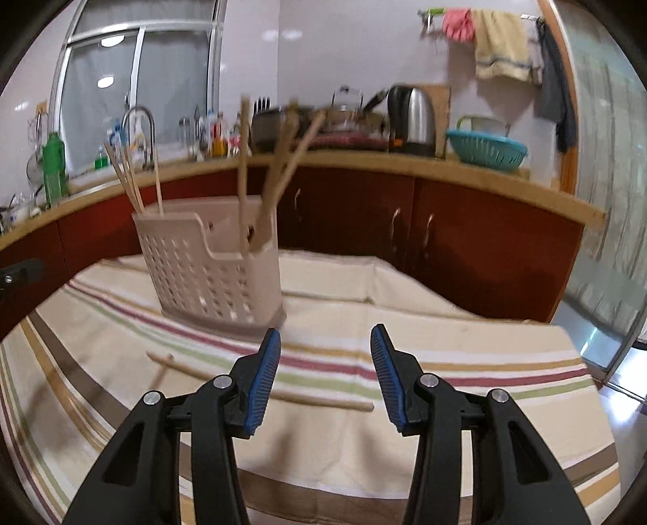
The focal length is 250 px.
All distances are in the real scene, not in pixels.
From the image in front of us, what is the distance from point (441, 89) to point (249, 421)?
1.156 metres

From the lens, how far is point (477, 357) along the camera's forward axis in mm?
226

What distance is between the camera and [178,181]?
0.724 metres

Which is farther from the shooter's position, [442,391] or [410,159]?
[410,159]

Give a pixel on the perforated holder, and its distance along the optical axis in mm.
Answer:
[202, 275], 221 mm

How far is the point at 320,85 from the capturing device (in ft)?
3.761

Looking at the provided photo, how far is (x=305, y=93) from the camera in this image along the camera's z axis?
124.2 cm

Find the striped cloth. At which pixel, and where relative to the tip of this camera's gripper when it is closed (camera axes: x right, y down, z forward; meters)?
(465, 364), offset (0.147, 0.062, 0.091)

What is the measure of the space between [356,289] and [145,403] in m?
0.331

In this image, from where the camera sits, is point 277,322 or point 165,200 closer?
point 277,322

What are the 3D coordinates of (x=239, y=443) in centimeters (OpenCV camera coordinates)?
(-6.7, 13.4, 15.1)

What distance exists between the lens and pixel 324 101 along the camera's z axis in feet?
3.862

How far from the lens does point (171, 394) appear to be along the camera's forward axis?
0.594 ft

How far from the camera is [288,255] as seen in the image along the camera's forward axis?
492mm

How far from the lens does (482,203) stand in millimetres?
393

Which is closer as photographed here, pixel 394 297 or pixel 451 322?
pixel 451 322

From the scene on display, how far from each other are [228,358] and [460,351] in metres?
0.250

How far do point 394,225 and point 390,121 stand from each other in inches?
12.95

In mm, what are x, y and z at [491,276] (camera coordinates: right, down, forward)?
(339, 9, 429)
